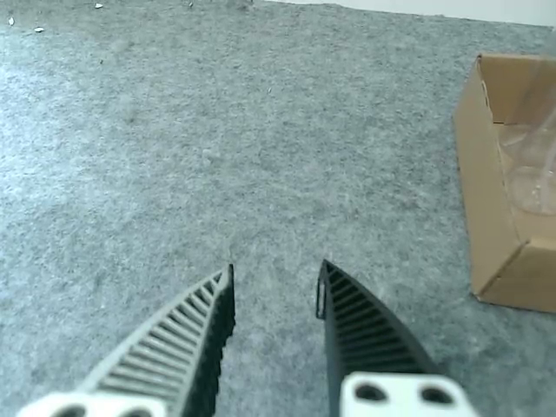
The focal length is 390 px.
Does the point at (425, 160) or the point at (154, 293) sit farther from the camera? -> the point at (425, 160)
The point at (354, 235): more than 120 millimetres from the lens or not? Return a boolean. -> true
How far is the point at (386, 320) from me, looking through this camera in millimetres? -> 105 millimetres
